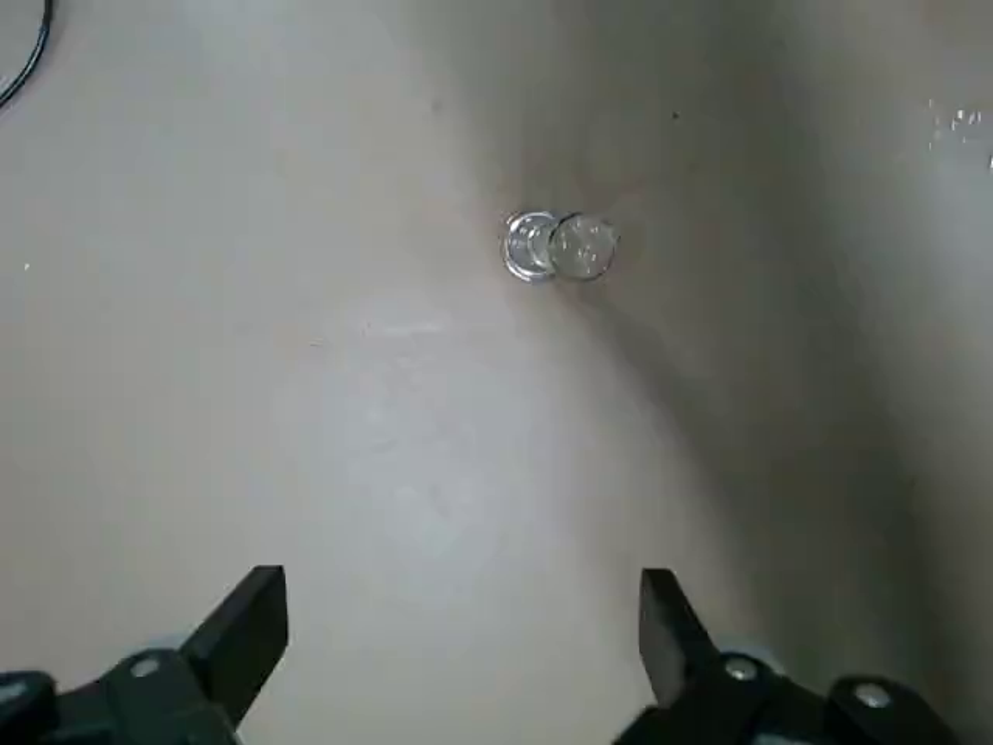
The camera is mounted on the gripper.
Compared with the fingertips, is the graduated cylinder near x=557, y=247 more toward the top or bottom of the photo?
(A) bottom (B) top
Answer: (B) top
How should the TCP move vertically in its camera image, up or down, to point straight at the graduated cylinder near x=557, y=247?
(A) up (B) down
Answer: (A) up
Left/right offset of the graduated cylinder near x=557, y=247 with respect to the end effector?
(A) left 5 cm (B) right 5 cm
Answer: (B) right 5 cm
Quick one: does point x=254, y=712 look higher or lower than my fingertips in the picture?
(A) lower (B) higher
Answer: (A) lower
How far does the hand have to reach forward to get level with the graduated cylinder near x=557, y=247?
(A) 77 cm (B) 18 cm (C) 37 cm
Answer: (C) 37 cm
